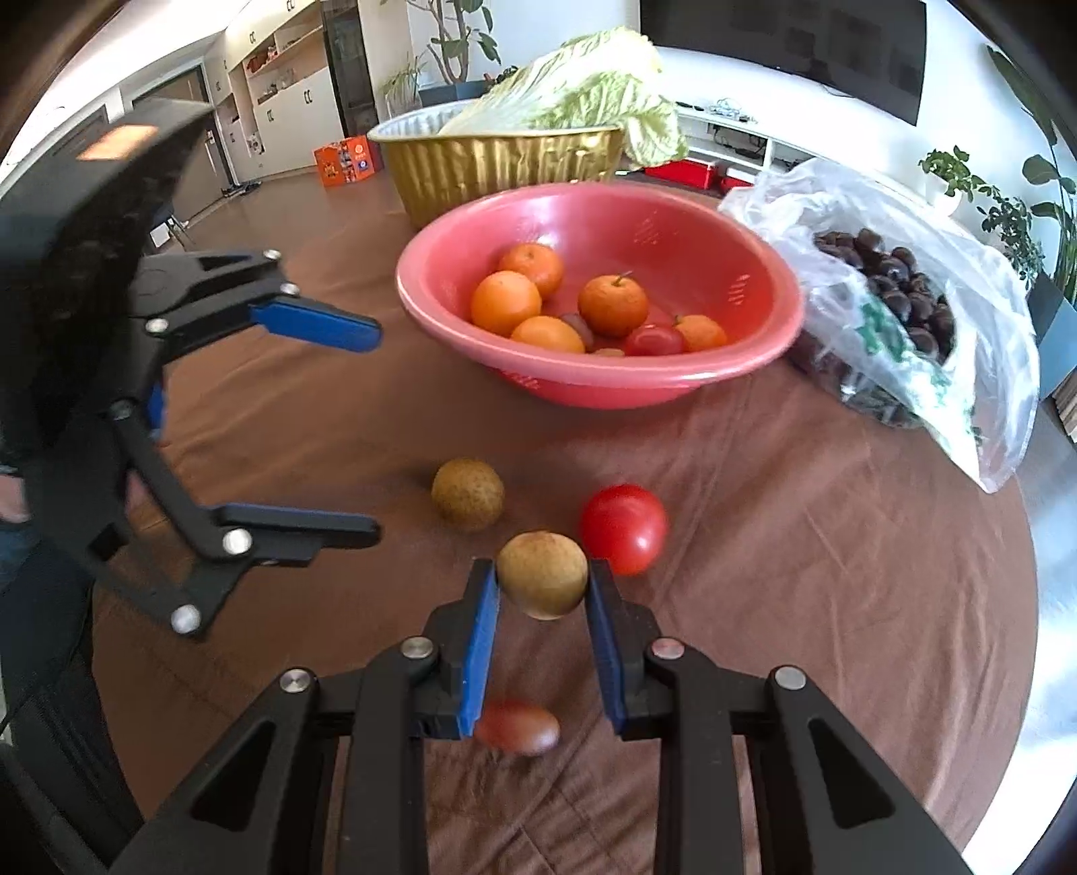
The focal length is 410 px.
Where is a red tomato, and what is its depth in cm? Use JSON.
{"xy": [622, 523], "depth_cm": 12.8}
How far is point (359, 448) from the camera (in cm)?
18.1
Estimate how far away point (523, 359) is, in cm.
12.6
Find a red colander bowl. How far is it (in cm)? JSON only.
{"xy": [693, 259], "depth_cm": 21.6}
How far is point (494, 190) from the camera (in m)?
0.254
